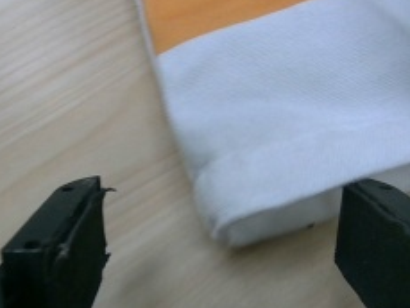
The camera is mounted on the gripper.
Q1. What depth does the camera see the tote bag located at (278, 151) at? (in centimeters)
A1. 10.9

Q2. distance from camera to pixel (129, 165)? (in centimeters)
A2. 13.7

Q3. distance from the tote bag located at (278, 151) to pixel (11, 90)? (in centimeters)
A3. 11.8

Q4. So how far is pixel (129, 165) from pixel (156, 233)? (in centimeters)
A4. 2.8

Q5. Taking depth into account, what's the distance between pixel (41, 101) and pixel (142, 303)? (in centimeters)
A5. 9.3

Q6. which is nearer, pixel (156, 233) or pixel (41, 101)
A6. pixel (156, 233)

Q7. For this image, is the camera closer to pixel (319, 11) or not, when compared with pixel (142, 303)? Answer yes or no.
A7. no

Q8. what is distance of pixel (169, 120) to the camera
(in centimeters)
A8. 14.2

